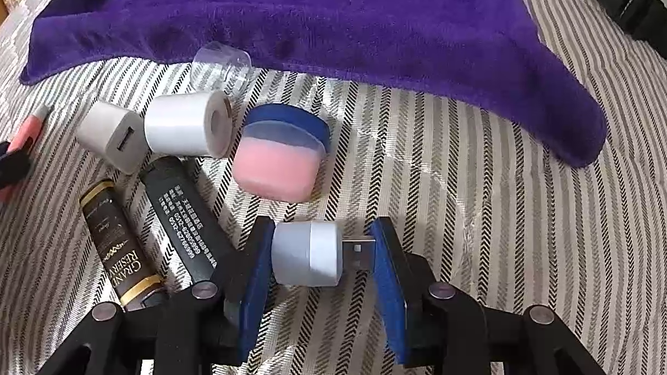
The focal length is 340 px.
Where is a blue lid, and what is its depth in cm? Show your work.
Position in the image: (268, 112)
Opposite edges: (250, 110), (329, 134)
Apparent span = √((329 - 250)² + (134 - 110)²) = 83 px
True span ≈ 3.4 cm
Distance = focal length × true span / apparent span = 340 × 3.4 / 83 = 13.9 cm
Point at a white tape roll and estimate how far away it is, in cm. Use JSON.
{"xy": [183, 125], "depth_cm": 12.9}
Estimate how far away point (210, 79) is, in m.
0.17
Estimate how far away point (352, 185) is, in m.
0.14
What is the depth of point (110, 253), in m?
0.12
